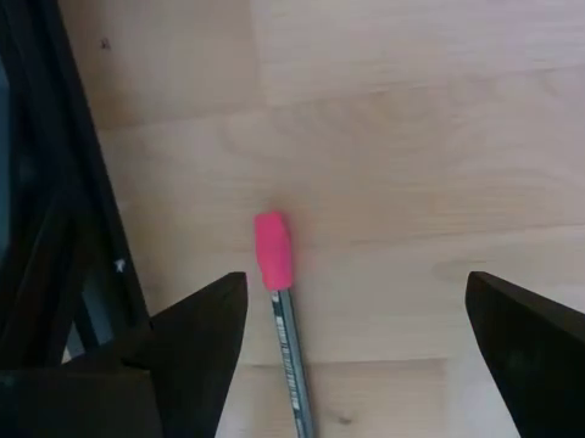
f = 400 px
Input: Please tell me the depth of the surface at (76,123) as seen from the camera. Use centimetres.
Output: About 12.6 centimetres.
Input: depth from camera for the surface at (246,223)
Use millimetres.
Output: About 136 millimetres.
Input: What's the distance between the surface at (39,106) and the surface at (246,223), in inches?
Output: About 2.7 inches.
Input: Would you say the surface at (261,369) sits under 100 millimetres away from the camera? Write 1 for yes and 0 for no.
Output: 0
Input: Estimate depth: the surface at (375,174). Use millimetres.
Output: About 122 millimetres.
